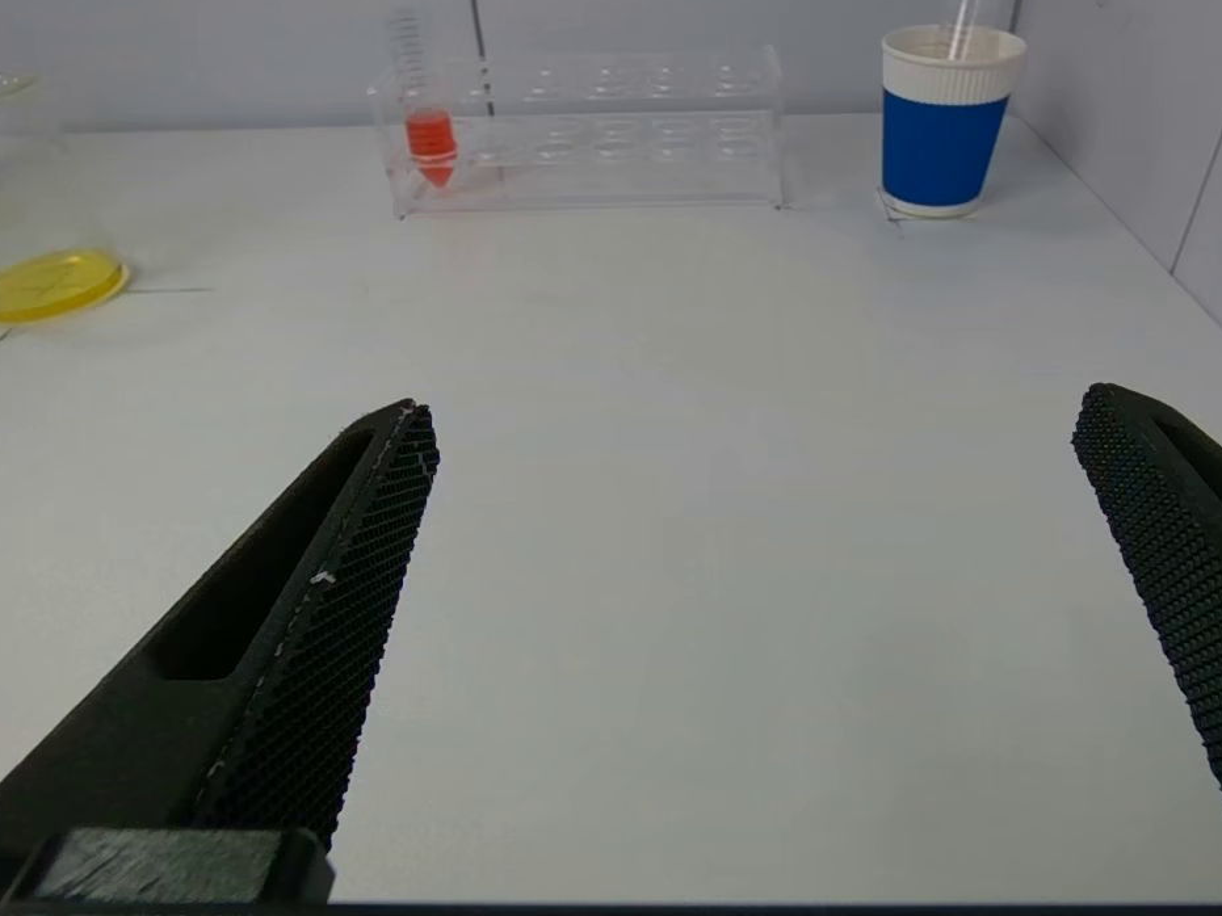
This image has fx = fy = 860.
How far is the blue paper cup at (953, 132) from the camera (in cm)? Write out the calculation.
Physical size ≈ 8.8 cm
Opposite edges: (953, 216), (954, 59)
Apparent size = sqrt((954 - 953)^2 + (216 - 59)^2) = 157 px
Depth = focal length * physical size / apparent size = 860 * 8.8 / 157 = 48.2 cm
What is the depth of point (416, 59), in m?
0.633
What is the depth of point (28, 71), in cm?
63.9
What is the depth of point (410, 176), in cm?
51.8
